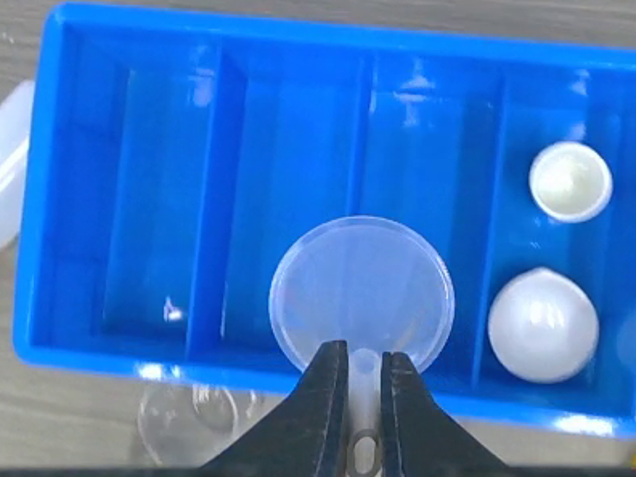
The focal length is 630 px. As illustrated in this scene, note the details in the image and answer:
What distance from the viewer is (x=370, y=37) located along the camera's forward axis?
13.14 inches

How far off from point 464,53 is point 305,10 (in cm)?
14.3

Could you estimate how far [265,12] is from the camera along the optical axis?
43.4 cm

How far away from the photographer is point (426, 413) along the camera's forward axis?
0.10 m

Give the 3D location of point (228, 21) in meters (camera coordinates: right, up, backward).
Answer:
(-0.046, 0.114, -0.346)

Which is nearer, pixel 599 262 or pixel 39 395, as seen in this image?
pixel 599 262

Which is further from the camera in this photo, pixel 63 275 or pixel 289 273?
pixel 63 275

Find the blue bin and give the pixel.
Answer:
[85, 336]

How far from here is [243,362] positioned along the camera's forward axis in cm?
36.4

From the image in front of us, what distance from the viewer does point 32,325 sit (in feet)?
1.17

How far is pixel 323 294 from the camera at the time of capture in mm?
200

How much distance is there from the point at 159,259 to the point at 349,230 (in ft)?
0.82

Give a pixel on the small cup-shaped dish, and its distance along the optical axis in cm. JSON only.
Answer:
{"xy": [570, 179], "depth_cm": 36.3}

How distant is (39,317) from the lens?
1.183 feet

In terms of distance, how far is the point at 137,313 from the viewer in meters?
0.43

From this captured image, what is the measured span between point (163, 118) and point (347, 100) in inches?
4.87

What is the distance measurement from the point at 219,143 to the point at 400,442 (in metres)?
0.32

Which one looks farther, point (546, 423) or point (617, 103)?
point (617, 103)

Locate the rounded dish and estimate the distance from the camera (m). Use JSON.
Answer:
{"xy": [543, 325], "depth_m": 0.368}

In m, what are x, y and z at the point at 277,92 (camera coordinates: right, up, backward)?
(-0.026, 0.095, -0.424)
